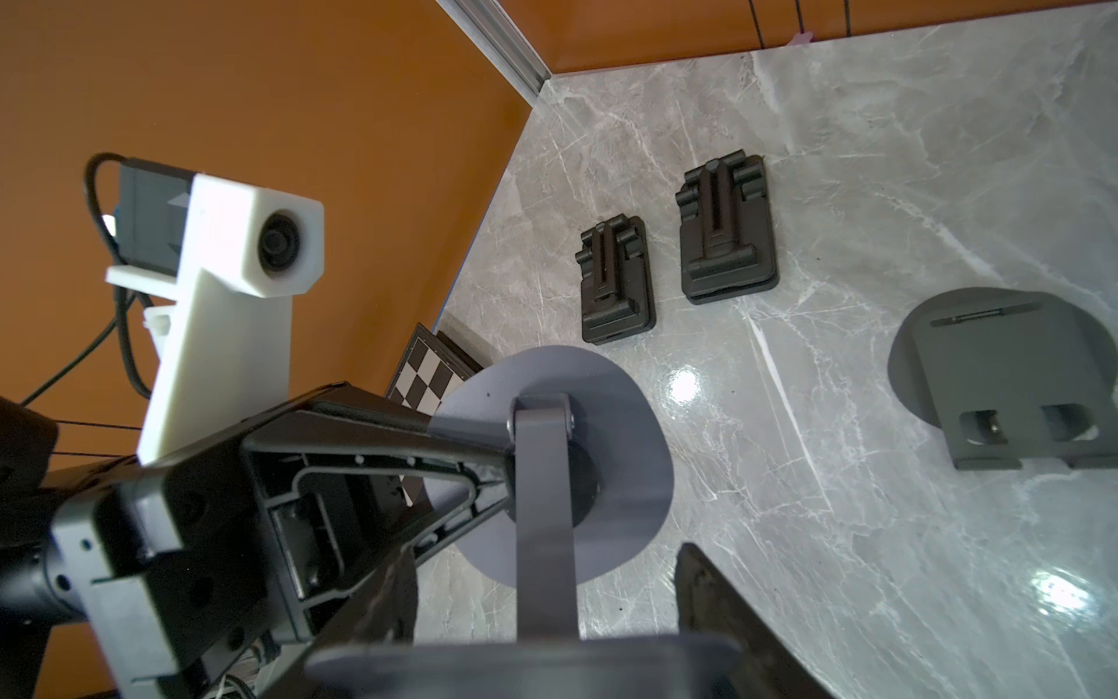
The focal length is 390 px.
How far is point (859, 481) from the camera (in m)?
0.24
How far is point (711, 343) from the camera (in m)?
0.32
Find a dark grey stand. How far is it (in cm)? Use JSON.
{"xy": [1004, 368], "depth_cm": 20.4}
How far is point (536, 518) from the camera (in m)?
0.10
